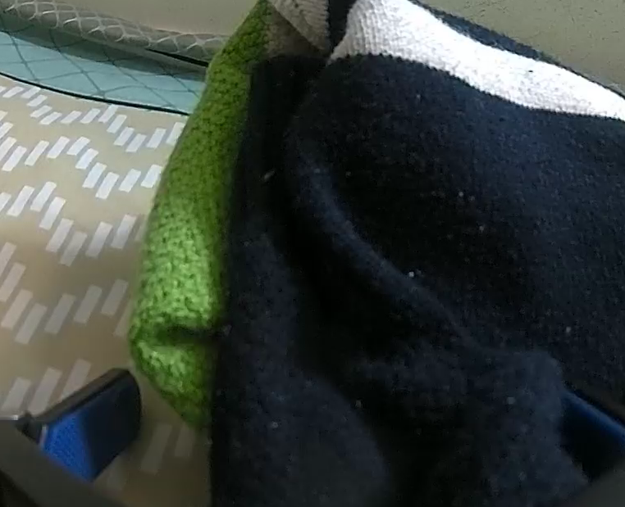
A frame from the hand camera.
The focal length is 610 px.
range to pixel <382, 369>:
10 cm
range to pixel <129, 260>:
20 cm
range to pixel <522, 88>:
13 cm
range to pixel <27, 227>:
20 cm
range to pixel <419, 150>:
11 cm
range to pixel <295, 279>:
11 cm
